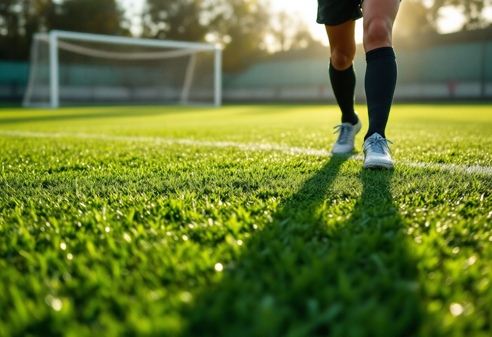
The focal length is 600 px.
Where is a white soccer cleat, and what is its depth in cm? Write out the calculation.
Position in the image: (346, 137)
Opposite edges: (338, 152), (357, 117)
Span in pixels = √((357 - 338)² + (152 - 117)²) = 40 px
Real span ≈ 19.0 cm
Depth = focal length · real span / span in pixels = 600 · 19.0 / 40 = 285.0 cm
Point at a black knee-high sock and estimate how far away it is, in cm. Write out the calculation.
Position in the image: (380, 87)
Opposite edges: (377, 131), (382, 47)
Span in pixels = √((382 - 377)² + (131 - 47)²) = 84 px
Real span ≈ 33.8 cm
Depth = focal length · real span / span in pixels = 600 · 33.8 / 84 = 241.4 cm
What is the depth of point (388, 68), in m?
2.393
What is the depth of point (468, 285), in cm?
147.7
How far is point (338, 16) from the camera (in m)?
2.548
